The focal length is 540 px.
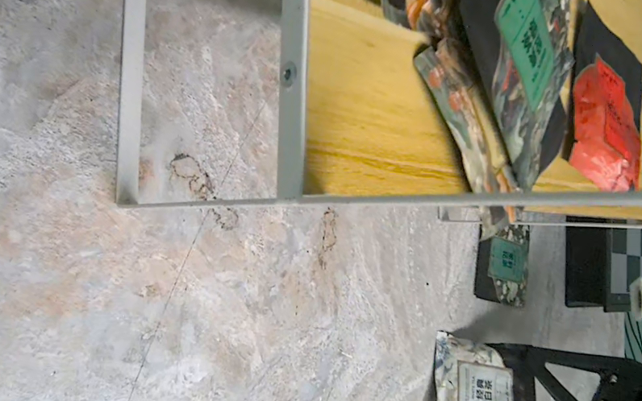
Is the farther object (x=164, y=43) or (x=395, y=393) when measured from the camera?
(x=395, y=393)

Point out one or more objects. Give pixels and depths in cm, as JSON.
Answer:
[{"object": "white-label tea bag", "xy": [481, 393], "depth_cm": 47.0}]

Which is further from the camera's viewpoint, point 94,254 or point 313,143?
point 94,254

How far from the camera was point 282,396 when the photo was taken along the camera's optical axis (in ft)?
1.19

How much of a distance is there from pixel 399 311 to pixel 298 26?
309 mm

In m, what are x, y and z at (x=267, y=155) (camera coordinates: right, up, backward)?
(-0.037, 0.028, -0.353)

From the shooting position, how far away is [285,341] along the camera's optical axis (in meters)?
0.36

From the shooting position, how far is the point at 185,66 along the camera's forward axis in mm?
315

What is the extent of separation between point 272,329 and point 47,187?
0.16 meters

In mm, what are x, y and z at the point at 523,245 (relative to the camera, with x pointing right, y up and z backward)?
(199, -41, -554)

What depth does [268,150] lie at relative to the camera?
0.35 m

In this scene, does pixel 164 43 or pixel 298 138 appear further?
pixel 164 43

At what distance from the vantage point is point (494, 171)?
22.2cm

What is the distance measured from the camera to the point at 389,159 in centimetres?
18.9

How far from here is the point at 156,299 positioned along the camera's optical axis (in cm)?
30.3

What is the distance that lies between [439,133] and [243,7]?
189 millimetres

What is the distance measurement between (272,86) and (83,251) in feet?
0.50

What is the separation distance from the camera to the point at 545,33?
0.769 ft
